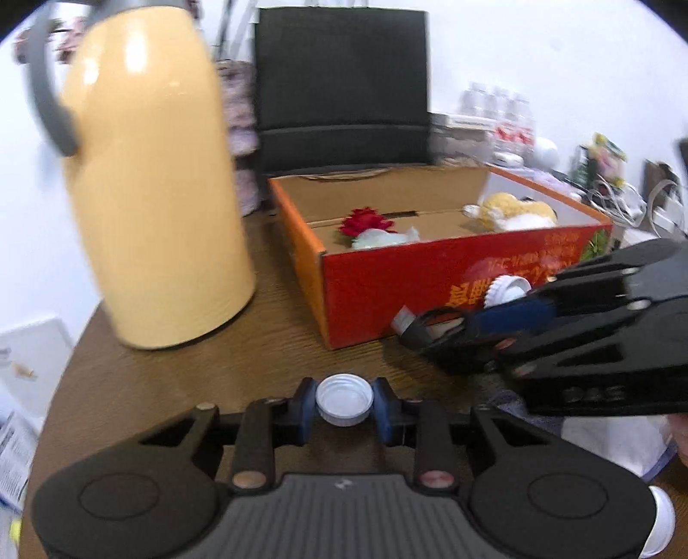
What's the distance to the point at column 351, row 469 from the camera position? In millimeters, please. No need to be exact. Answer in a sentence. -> Its depth is about 142 millimeters.
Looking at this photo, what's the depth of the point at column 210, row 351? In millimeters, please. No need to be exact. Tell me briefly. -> About 213 millimeters from the camera.
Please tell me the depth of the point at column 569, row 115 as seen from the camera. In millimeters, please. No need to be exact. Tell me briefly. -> Roughly 553 millimeters.
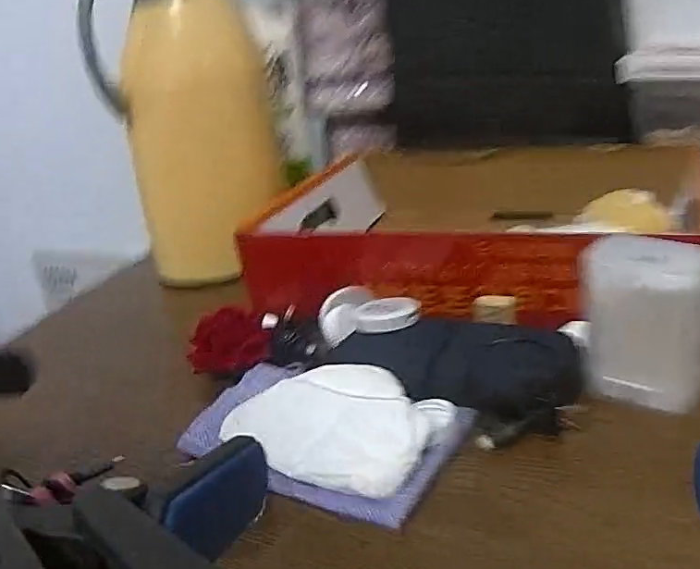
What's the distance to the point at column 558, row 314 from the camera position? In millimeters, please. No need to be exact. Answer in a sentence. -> Its depth is about 417 millimeters.
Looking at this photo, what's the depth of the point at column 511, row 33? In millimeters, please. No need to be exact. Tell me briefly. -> About 642 millimeters from the camera.
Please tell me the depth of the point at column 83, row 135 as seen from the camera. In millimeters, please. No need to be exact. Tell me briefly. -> Roughly 1172 millimeters.
